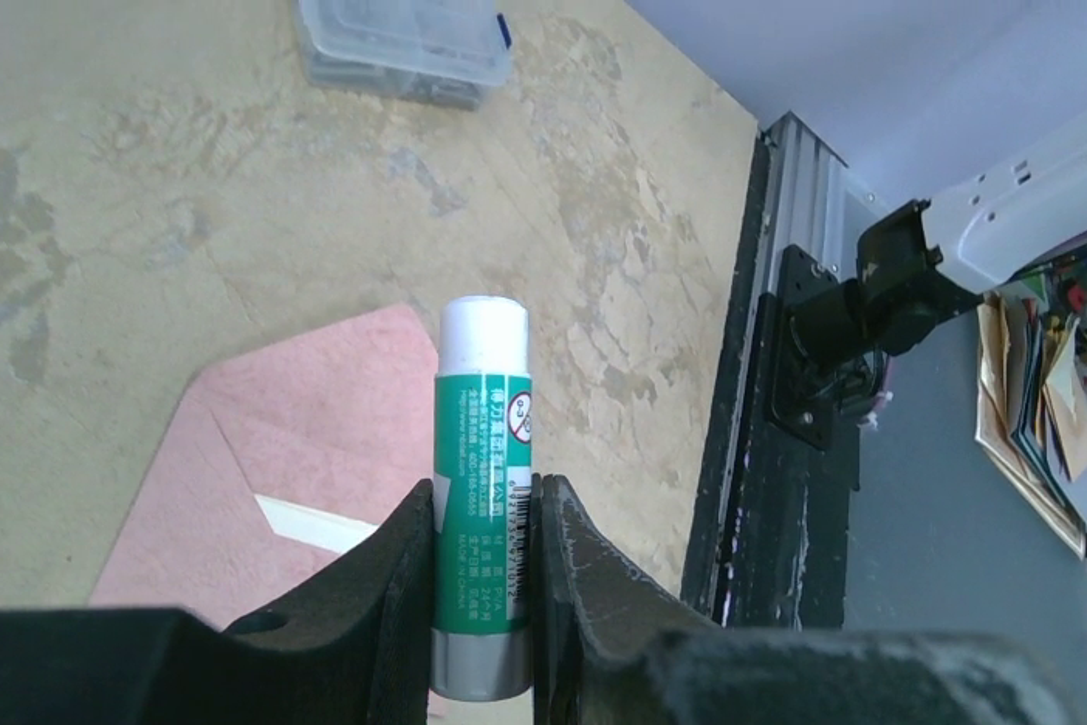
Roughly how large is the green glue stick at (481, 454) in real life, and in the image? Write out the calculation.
Actual size: about 7.2 cm
Edges: (480, 701), (483, 296)
Size in pixels = sqrt((483 - 480)^2 + (701 - 296)^2) = 405 px
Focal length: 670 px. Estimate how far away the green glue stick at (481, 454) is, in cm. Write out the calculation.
Distance = focal length * actual size / size in pixels = 670 * 7.2 / 405 = 11.9 cm
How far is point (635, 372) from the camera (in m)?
0.478
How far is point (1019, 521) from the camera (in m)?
0.685
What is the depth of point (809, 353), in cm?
56.8
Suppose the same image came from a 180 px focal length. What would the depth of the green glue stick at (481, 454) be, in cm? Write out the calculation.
Distance = focal length * actual size / size in pixels = 180 * 7.2 / 405 = 3.2 cm
